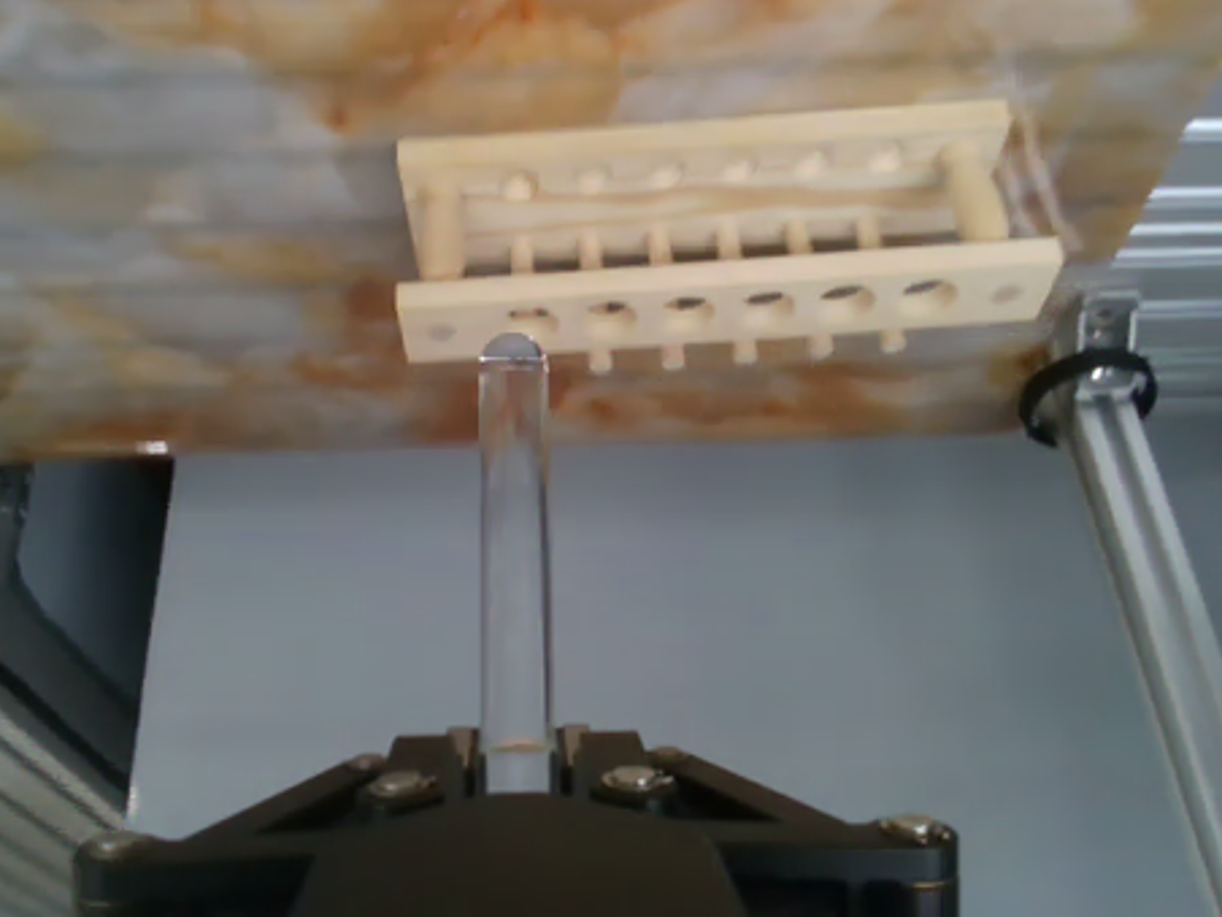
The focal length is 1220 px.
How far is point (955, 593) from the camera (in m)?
0.788
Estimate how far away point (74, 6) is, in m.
0.417
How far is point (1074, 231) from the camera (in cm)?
54.3
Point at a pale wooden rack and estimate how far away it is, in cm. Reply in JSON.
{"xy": [631, 236], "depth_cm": 51.0}
